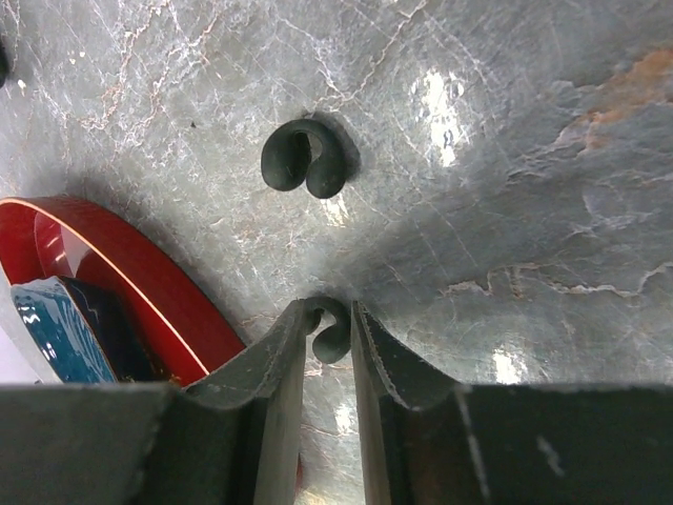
Estimate the distance between the camera and the tiny black bean-shaped earbud located at [335, 339].
Around 15.4 cm.

Estimate the distance between the camera and the grey counter located at [526, 210].
Around 10.0 cm.

Estimate the distance between the camera and point [621, 103].
Around 8.0 cm.

Estimate the distance between the camera and point [270, 204].
Around 15.2 cm.

Estimate the distance between the camera and point [629, 280].
Around 9.4 cm.

Estimate the distance between the camera and point [60, 61].
Around 18.6 cm.

